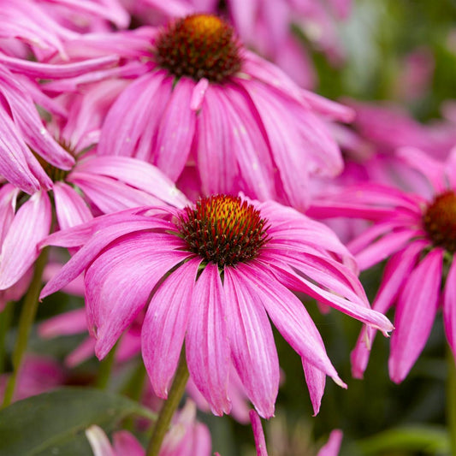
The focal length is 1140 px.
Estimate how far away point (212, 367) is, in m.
0.340
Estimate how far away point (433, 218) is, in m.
0.456
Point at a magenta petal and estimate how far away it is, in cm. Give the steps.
Location: (210, 340)
Endpoints: (206, 266), (215, 413)
Apparent size = √((215 − 206)² + (413 − 266)²) = 147 px
Real size ≈ 4.5 cm
Depth = focal length × real size / apparent size = 1140 × 4.5 / 147 = 34.9 cm
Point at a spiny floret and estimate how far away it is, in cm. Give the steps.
Location: (223, 229)
Endpoints: (180, 222), (268, 238)
Apparent size = √((268 − 180)² + (238 − 222)²) = 89 px
Real size ≈ 3.1 cm
Depth = focal length × real size / apparent size = 1140 × 3.1 / 89 = 39.7 cm
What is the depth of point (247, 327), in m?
0.347
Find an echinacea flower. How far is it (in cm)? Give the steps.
Location: (216, 290)
Endpoints: (44, 244), (390, 323)
Apparent size = √((390 − 44)² + (323 − 244)²) = 355 px
Real size ≈ 11.3 cm
Depth = focal length × real size / apparent size = 1140 × 11.3 / 355 = 36.3 cm
